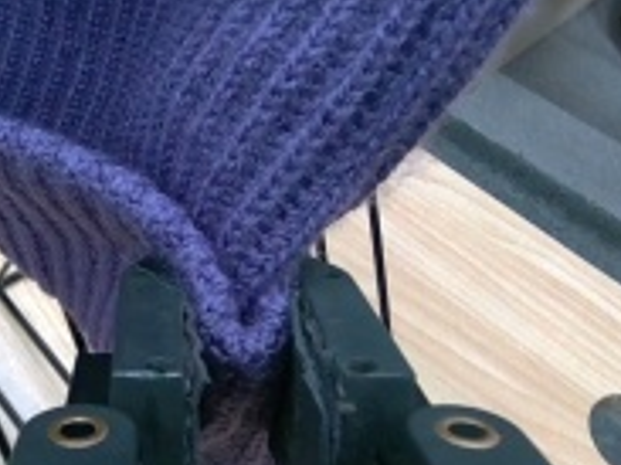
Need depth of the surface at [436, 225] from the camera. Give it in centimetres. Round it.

approx. 45 cm

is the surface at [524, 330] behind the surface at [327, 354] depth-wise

yes

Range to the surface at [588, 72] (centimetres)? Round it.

approx. 170 cm

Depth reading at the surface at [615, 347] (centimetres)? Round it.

approx. 42 cm

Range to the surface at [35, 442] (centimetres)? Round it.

approx. 6 cm

